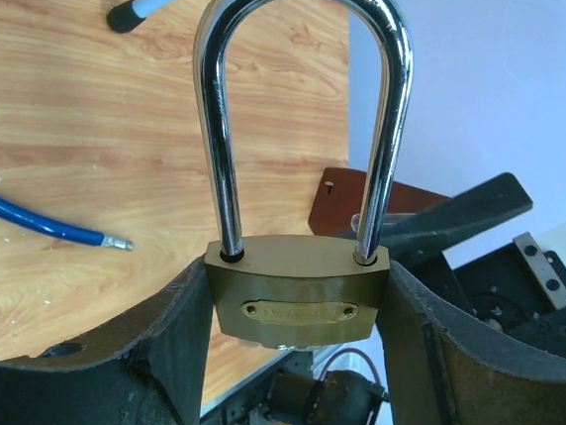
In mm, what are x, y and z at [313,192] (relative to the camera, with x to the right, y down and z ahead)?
(46, -29, 638)

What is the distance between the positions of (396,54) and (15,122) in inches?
11.40

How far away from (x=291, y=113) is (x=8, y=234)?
375 millimetres

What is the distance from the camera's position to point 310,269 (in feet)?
0.406

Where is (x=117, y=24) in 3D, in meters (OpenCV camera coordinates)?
(-0.128, -0.146, 0.338)

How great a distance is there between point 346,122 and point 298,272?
62.9 cm

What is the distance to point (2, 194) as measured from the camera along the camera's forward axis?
0.941 ft

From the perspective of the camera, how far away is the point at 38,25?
300 mm

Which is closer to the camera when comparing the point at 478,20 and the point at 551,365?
the point at 551,365

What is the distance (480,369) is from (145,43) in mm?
384

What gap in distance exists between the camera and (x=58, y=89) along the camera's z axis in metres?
0.314

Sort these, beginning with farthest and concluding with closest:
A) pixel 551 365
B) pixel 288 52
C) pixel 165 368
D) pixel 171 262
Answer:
1. pixel 288 52
2. pixel 171 262
3. pixel 165 368
4. pixel 551 365

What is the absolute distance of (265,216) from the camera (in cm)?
53.8

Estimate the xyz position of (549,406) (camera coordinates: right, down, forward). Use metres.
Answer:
(0.031, 0.022, 0.047)

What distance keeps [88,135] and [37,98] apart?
43 millimetres

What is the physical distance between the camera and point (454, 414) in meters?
0.074

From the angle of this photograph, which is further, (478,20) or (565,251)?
(478,20)

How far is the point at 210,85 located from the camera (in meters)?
0.093

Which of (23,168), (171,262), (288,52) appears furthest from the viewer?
(288,52)

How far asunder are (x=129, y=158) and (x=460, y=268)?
0.276 metres

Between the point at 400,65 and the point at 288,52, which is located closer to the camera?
the point at 400,65

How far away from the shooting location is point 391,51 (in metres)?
0.084

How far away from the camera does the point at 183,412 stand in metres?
0.098
